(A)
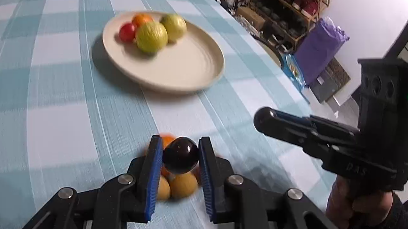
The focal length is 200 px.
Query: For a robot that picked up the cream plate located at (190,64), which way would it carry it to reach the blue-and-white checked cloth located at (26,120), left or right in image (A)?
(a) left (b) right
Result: (a) left
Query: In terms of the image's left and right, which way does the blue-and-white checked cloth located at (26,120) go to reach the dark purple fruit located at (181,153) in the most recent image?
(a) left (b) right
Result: (b) right
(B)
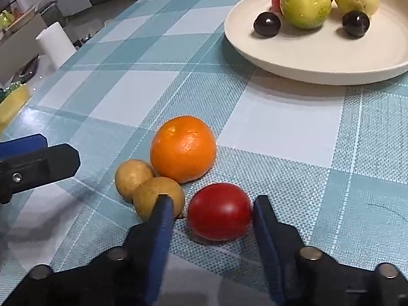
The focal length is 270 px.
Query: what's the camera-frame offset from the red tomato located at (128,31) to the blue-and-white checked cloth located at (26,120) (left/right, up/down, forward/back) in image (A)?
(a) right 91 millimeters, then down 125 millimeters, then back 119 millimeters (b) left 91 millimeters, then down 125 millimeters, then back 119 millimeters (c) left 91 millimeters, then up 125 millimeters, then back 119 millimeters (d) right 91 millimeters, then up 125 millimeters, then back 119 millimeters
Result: (b) left 91 millimeters, then down 125 millimeters, then back 119 millimeters
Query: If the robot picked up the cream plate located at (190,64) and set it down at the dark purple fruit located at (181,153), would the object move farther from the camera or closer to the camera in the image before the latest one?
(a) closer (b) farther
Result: (a) closer
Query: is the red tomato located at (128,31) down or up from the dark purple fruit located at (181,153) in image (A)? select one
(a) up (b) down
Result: (a) up
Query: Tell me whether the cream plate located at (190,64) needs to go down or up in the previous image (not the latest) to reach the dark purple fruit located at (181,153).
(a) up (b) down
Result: (b) down
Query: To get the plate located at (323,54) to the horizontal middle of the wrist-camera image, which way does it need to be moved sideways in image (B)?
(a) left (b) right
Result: (a) left
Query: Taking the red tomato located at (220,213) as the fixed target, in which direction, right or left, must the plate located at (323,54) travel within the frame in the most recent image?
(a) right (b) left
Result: (b) left
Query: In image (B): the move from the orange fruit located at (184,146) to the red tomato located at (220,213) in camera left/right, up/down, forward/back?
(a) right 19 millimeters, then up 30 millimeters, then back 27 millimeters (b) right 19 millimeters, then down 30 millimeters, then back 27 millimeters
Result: (b) right 19 millimeters, then down 30 millimeters, then back 27 millimeters
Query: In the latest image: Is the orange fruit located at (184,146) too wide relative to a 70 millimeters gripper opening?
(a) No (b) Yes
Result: (a) No
